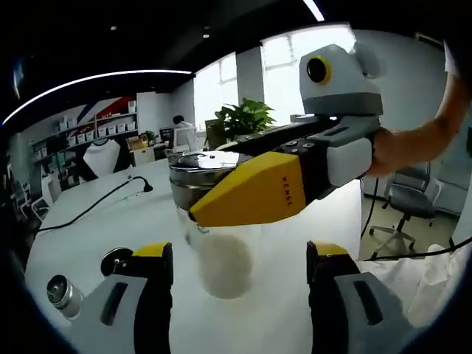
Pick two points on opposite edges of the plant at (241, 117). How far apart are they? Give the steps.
Physical span ≈ 31.0 cm
Edges: (222, 124), (271, 108)
Span in pixels = √((271 − 222)² + (124 − 108)²) = 52 px
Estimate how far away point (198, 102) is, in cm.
376.2
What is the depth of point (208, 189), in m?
0.064
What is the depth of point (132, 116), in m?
3.680
